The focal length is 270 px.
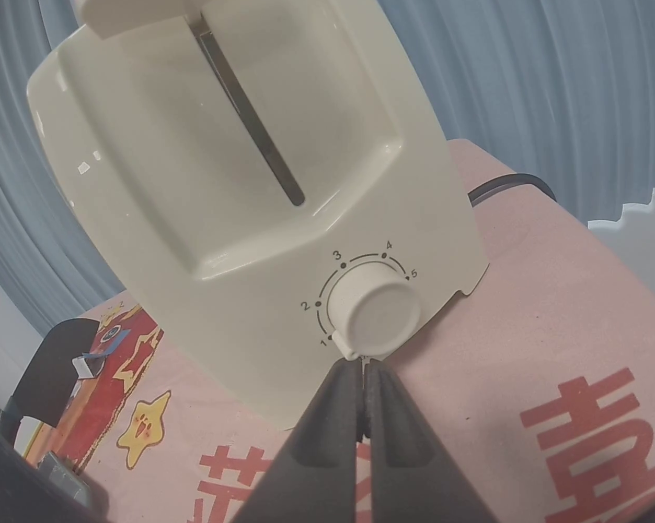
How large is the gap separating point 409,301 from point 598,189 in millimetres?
1157

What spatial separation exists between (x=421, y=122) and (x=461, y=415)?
10.4 centimetres

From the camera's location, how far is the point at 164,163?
0.219 ft

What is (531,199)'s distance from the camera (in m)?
0.141

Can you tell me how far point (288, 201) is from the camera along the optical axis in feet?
0.269

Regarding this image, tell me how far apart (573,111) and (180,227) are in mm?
1030

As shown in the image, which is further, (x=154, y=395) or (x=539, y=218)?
(x=154, y=395)

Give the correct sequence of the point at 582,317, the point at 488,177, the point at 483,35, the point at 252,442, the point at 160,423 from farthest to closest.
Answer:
1. the point at 483,35
2. the point at 488,177
3. the point at 160,423
4. the point at 252,442
5. the point at 582,317

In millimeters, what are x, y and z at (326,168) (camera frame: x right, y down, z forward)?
(-1, -29, 82)

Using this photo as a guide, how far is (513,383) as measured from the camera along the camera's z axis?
8.1 cm

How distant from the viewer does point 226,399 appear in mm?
151

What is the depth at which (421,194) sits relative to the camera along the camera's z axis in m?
0.087

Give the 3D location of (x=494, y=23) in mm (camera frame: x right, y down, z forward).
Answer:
(440, -642, 474)

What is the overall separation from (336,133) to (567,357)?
0.114 m

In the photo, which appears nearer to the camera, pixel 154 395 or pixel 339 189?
pixel 339 189

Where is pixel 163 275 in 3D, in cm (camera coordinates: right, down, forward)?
(-4.8, 0.5, 7.5)

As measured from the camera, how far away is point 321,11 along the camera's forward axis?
62 millimetres

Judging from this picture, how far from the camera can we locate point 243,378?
3.71 inches

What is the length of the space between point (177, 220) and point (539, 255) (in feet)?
0.502

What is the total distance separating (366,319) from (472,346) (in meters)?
0.054

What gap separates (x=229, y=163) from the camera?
0.238 ft

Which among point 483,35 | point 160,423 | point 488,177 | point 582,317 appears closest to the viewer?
point 582,317

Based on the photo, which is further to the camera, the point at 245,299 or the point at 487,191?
the point at 487,191
